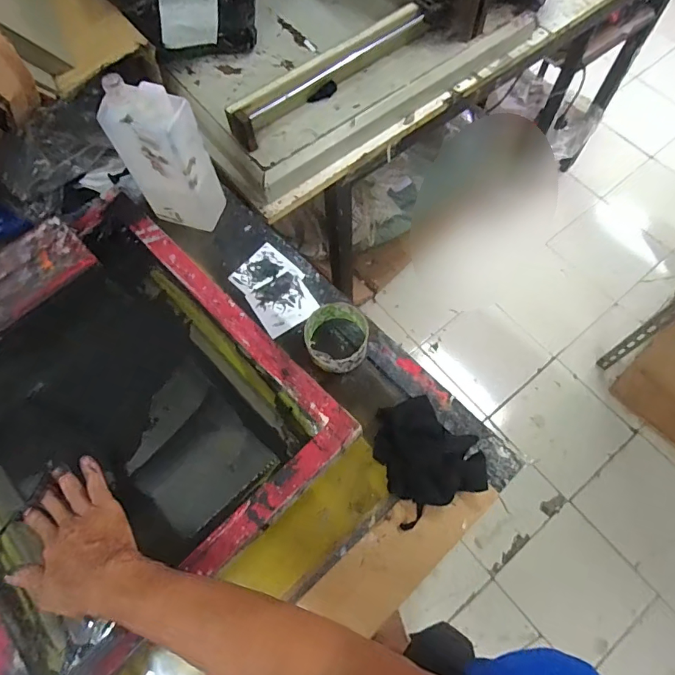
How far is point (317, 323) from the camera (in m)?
0.586
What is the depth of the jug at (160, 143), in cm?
60.7
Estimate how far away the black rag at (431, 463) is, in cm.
55.0
